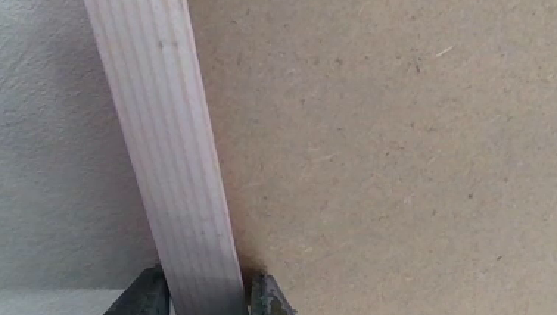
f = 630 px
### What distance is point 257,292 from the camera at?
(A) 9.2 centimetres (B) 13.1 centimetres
B

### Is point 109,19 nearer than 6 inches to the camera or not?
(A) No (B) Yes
B

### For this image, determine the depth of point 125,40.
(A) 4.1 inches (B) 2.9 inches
A

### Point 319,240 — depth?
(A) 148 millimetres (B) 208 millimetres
A

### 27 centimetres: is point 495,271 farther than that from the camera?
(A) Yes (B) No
B

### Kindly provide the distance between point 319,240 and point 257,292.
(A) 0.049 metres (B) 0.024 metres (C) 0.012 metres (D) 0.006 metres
B

